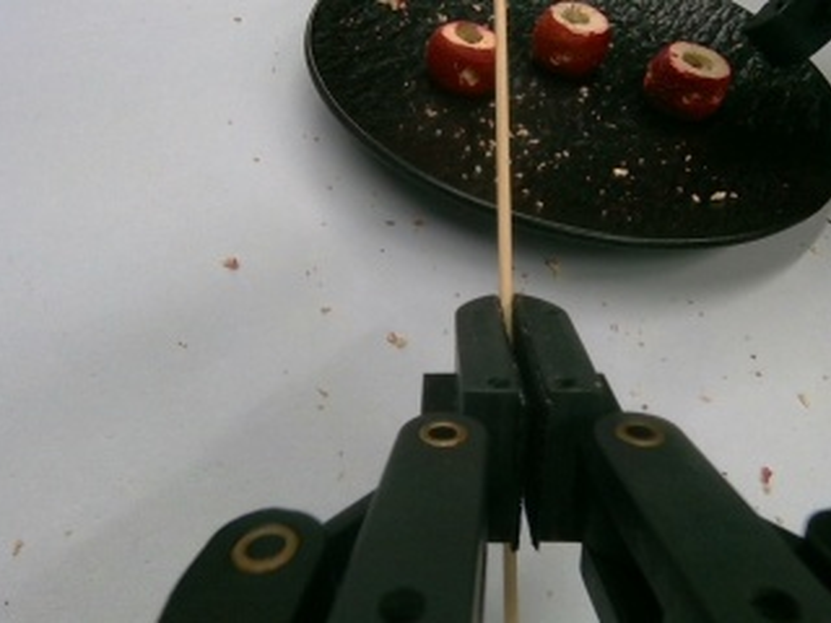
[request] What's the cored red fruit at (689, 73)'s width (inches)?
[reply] 1.2 in
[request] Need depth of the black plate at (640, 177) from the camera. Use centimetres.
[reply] 19.4 cm
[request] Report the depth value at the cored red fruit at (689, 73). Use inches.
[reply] 8.1 in
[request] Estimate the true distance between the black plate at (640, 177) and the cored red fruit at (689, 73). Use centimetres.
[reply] 4.9 cm
